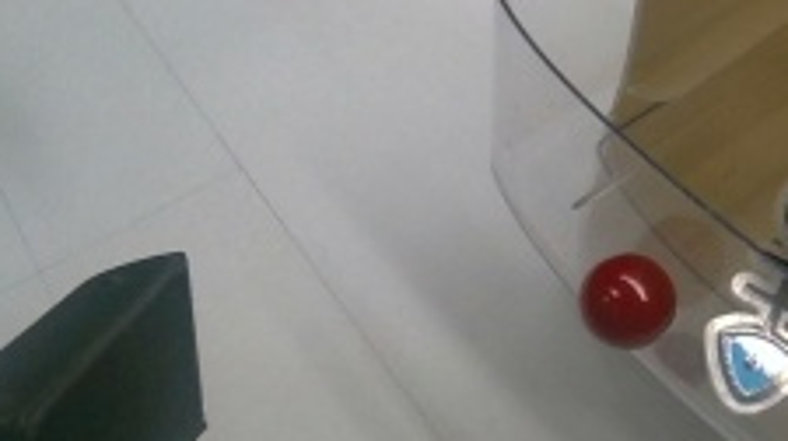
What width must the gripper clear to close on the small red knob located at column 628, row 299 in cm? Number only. 1.6
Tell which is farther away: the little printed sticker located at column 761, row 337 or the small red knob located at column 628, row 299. little printed sticker
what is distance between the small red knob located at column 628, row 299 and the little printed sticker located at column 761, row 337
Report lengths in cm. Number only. 4.7
